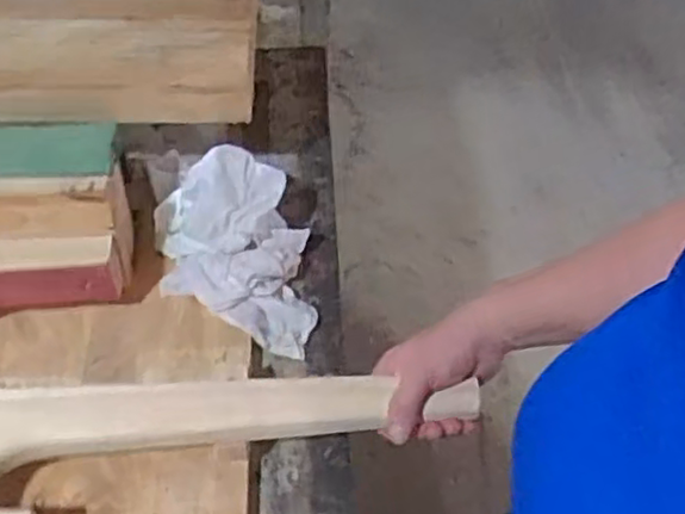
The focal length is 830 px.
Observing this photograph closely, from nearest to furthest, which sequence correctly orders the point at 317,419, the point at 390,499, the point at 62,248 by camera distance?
the point at 317,419 < the point at 62,248 < the point at 390,499

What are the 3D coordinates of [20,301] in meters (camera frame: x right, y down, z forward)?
(-0.278, 0.038, 0.710)

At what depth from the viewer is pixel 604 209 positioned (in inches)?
75.74

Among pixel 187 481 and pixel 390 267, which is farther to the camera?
pixel 390 267

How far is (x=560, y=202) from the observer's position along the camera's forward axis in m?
1.924

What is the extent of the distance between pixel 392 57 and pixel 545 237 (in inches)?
27.58

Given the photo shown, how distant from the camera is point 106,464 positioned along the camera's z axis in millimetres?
651

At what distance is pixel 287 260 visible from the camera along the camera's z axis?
0.790m

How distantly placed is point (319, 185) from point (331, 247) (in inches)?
3.67

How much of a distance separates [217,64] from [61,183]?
182 mm

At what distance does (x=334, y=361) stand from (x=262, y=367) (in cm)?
6.6

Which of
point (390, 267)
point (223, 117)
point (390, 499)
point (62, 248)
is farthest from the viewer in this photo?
point (390, 267)

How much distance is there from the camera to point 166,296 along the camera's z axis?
0.753 metres

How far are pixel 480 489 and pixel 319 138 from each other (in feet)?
2.449

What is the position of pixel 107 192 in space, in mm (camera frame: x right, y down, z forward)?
(-193, -53, 675)

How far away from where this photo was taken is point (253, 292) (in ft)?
2.487

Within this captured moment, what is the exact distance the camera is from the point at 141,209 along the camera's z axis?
0.802m

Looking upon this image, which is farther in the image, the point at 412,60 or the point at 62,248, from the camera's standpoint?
the point at 412,60

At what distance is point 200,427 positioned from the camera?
622 millimetres

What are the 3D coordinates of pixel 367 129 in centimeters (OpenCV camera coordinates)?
(6.4, -32.6, 211.7)

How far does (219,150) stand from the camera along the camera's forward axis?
0.769 m

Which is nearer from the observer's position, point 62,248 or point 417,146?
point 62,248

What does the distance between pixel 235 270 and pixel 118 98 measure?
19.0 centimetres
